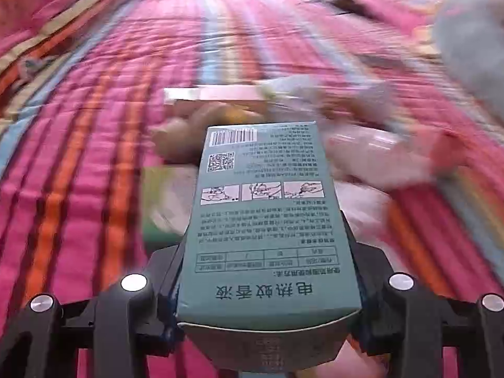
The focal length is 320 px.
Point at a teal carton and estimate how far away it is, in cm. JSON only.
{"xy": [268, 298], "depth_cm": 7.4}
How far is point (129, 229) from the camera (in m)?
0.251
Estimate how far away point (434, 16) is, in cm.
87.2
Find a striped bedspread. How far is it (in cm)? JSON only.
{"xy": [2, 192], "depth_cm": 24.3}
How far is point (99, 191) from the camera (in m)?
0.277
